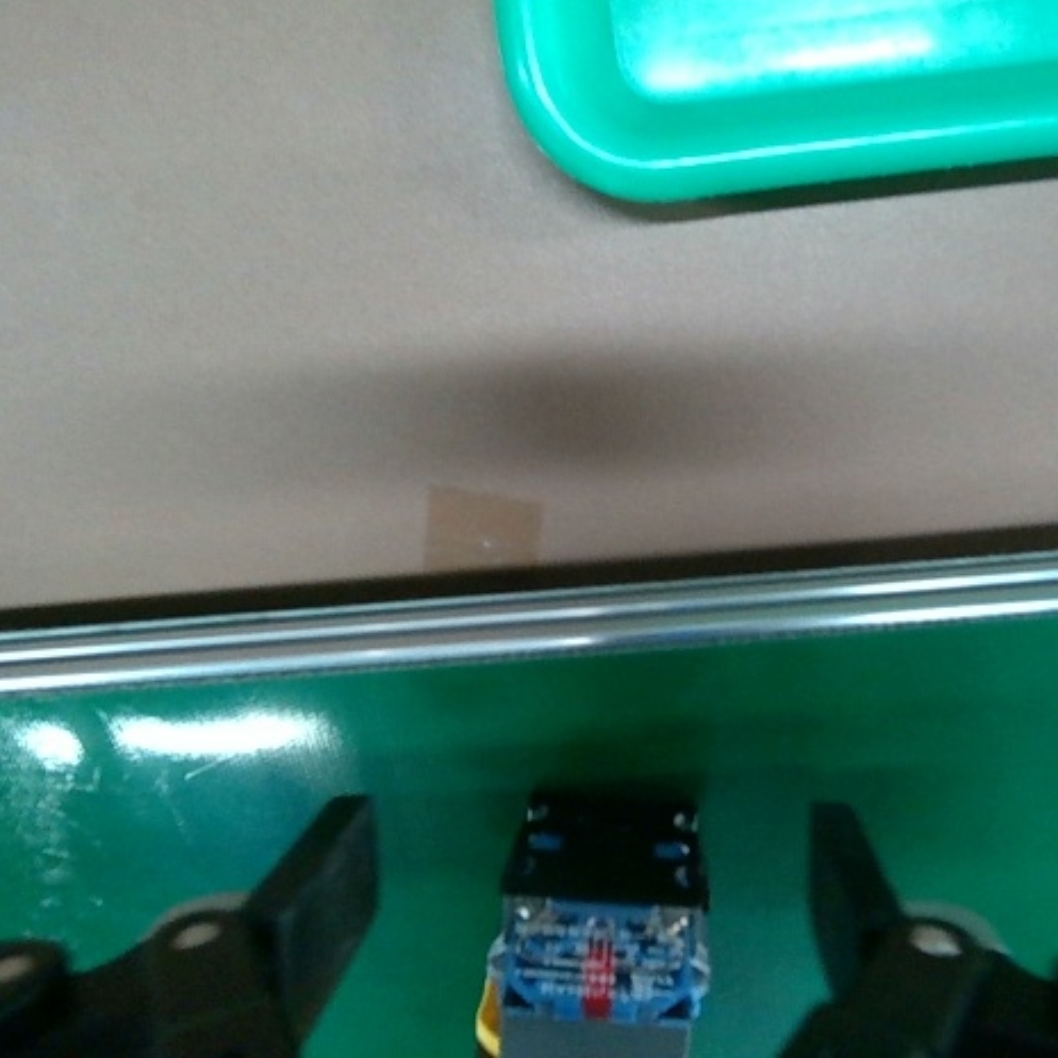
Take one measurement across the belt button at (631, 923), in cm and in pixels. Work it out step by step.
Actual size: about 3.7 cm
Endpoints: (501, 923), (706, 923)
Size in pixels = 706 - 501 = 205 px
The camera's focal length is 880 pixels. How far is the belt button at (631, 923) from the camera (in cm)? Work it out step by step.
Depth = focal length * actual size / size in pixels = 880 * 3.7 / 205 = 15.9 cm
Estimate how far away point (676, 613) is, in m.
0.16
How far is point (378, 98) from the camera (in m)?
0.20
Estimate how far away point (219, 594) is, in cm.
23.3
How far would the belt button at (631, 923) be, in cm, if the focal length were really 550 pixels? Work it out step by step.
Depth = focal length * actual size / size in pixels = 550 * 3.7 / 205 = 9.9 cm
